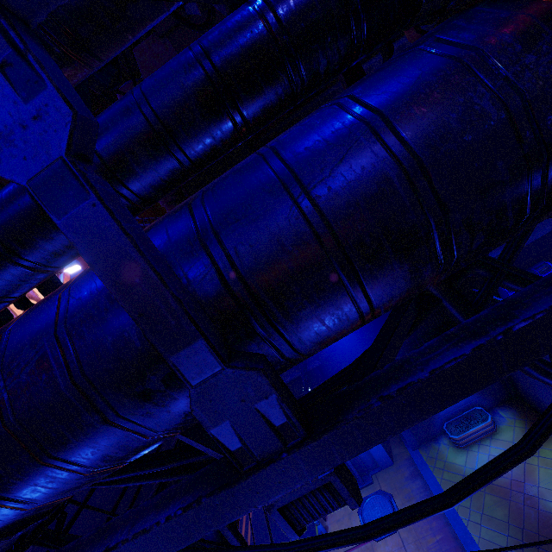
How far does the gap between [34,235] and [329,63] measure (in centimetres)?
246

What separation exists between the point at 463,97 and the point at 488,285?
1.80 m

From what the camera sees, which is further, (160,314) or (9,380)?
(9,380)

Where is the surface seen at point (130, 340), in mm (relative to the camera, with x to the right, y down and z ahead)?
(-745, 329, 1414)

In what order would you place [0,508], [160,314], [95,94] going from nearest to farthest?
1. [160,314]
2. [0,508]
3. [95,94]

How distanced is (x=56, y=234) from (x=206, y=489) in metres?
2.01

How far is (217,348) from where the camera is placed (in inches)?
44.4

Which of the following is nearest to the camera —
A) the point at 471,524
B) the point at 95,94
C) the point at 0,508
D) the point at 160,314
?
the point at 160,314

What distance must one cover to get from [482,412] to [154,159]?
18637mm

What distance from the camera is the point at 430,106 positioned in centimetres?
126

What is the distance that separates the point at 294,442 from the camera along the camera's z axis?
4.14ft

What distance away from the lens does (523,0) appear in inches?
50.7

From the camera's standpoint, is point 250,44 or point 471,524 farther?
point 471,524

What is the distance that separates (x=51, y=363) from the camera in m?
1.49

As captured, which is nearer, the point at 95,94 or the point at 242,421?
the point at 242,421

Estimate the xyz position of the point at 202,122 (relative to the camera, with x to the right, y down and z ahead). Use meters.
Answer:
(-0.51, -1.06, 1.90)

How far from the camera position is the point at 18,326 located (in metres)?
1.70

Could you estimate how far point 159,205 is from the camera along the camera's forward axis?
71312 millimetres

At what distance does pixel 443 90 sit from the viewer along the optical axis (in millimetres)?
1260

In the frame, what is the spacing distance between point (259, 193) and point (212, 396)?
3.19 ft

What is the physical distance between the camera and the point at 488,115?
1.21 meters

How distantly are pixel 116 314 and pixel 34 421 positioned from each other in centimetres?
76

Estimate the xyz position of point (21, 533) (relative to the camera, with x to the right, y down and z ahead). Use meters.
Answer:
(-1.83, 1.85, 1.99)
